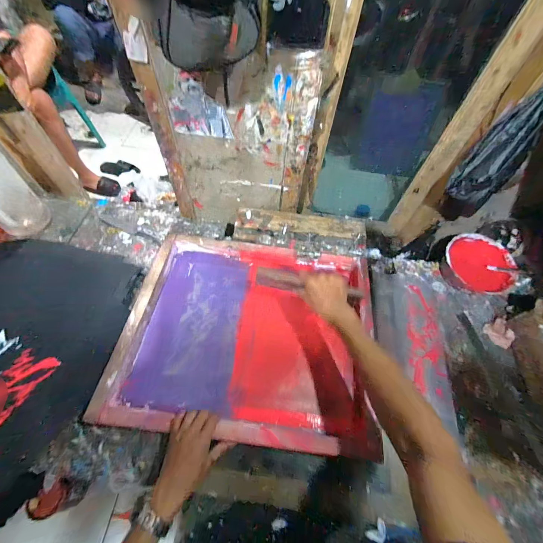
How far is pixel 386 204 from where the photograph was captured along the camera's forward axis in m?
0.92

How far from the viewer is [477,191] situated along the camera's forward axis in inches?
21.11

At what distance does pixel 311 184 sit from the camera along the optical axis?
0.84m

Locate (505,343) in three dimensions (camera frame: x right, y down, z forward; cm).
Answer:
(56.5, 17.3, 63.4)

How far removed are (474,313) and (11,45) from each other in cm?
210.8

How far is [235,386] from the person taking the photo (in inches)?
22.73

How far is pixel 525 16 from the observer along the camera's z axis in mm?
483

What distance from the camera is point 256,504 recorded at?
47.0 centimetres

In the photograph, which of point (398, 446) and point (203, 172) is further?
point (203, 172)

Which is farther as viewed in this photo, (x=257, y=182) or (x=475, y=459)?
(x=257, y=182)

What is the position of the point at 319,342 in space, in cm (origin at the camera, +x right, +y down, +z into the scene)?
(11.5, 17.0, 62.9)

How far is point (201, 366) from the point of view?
0.59 metres

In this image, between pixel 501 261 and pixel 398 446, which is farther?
pixel 501 261

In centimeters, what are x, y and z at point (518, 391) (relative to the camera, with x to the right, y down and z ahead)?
(55.1, 26.7, 58.5)

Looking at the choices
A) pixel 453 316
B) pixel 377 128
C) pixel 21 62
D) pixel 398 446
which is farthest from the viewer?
pixel 21 62

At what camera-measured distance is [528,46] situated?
503 millimetres

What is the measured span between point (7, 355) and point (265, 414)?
0.55 meters

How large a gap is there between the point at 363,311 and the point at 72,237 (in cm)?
82.3

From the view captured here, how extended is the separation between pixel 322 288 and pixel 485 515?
37.1cm

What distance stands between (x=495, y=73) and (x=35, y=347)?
1131 millimetres

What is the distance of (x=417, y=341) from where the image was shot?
1.849ft

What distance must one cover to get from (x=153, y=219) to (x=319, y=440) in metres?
0.73

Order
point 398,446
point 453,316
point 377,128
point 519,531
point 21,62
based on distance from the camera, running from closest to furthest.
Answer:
point 398,446 < point 519,531 < point 453,316 < point 377,128 < point 21,62
